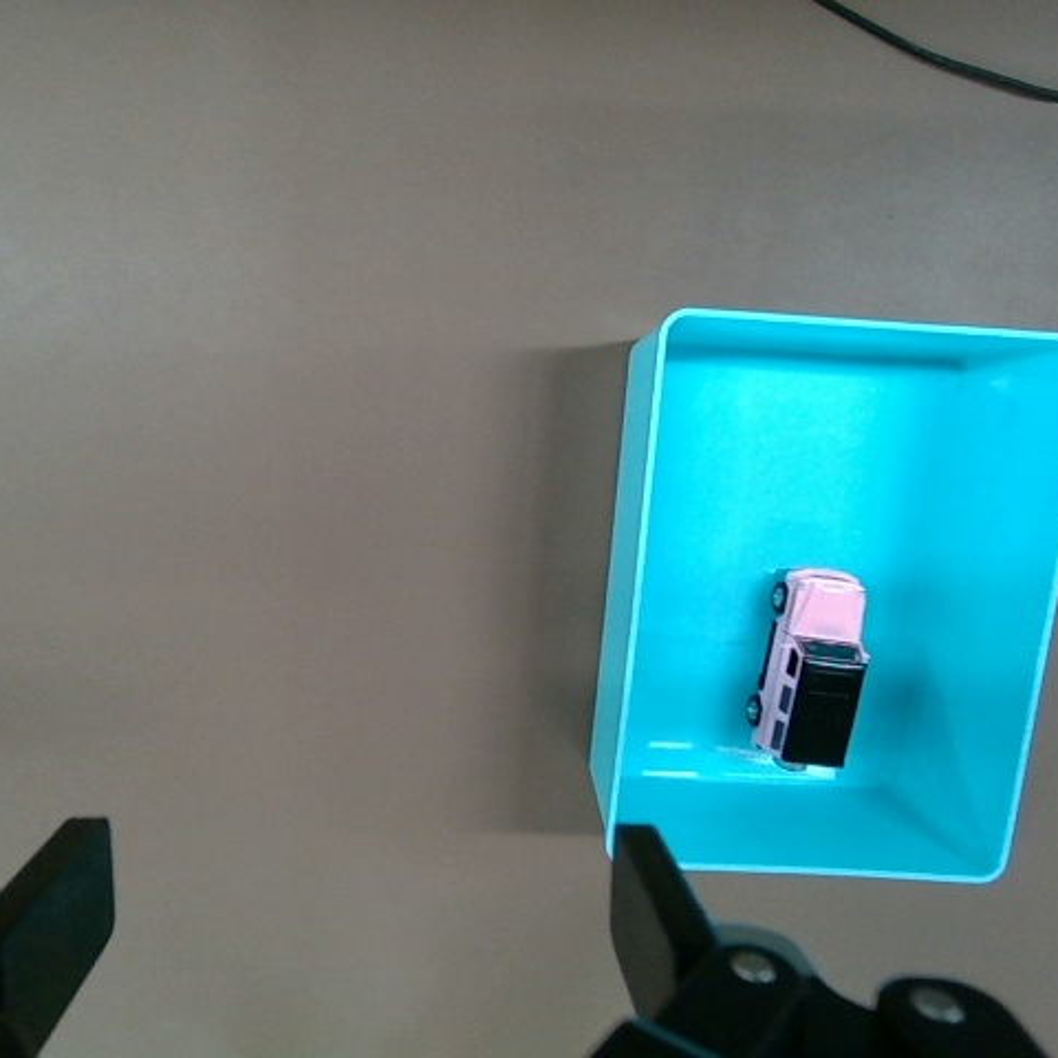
depth from camera for the turquoise bin
(Unit: metres) Leave out the unit. -> 0.563
What is the maximum extent of the pink jeep toy? (Unit: metres) Leave out the unit. -> 0.128
